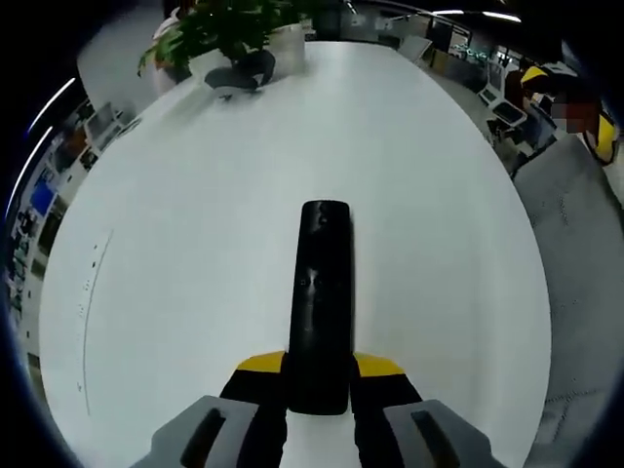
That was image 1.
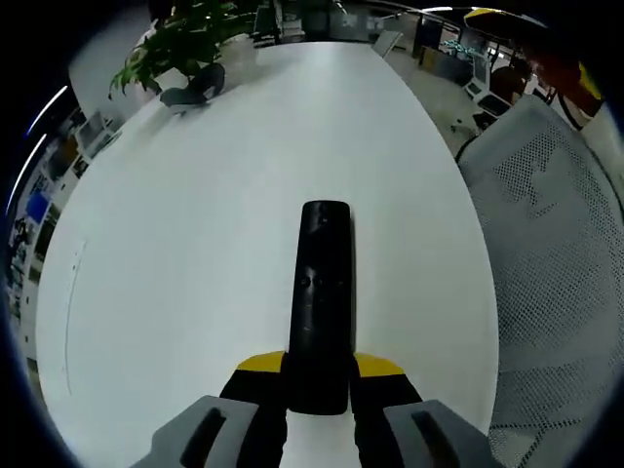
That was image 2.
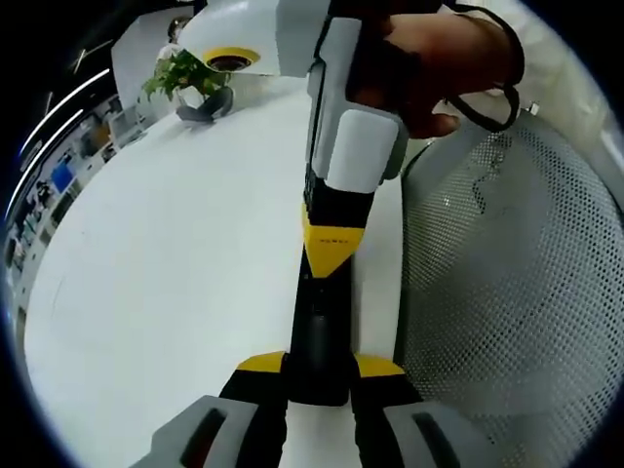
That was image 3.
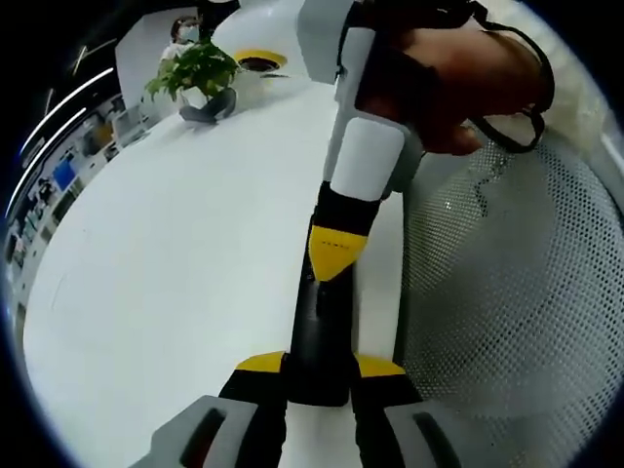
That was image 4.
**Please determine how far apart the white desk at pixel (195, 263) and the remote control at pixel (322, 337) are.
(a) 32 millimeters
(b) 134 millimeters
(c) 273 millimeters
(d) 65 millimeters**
(b)

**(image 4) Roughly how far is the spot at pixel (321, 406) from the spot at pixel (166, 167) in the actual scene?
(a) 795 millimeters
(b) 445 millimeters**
(b)

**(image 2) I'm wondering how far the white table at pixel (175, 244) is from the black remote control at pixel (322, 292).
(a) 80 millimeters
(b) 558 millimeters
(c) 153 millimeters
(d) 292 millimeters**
(c)

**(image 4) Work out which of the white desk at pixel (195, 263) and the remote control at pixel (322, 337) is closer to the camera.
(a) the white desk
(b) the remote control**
(b)

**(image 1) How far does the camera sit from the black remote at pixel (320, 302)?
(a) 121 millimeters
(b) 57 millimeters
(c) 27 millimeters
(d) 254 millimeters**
(a)

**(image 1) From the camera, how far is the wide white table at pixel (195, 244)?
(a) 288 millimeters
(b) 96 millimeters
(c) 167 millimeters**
(c)

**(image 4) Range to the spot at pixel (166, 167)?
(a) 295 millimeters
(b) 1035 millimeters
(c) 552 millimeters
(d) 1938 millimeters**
(a)

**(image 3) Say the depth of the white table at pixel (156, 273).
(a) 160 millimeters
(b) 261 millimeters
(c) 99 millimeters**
(a)

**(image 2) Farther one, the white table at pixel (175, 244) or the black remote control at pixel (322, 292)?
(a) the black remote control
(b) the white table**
(b)

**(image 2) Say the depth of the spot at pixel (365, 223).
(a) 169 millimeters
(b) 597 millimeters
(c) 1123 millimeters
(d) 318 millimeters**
(a)

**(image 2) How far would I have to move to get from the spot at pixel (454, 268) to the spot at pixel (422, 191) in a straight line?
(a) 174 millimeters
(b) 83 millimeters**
(b)

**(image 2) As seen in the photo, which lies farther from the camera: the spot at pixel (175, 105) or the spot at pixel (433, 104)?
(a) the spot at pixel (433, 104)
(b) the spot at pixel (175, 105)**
(a)

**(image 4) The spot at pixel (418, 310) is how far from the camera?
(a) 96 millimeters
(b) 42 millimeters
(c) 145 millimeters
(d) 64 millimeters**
(c)

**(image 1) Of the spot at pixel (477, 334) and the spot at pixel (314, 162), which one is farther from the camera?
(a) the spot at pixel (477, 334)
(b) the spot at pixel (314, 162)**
(b)

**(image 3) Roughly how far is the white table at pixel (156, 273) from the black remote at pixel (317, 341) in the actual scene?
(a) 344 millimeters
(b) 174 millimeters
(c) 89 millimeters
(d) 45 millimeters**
(b)

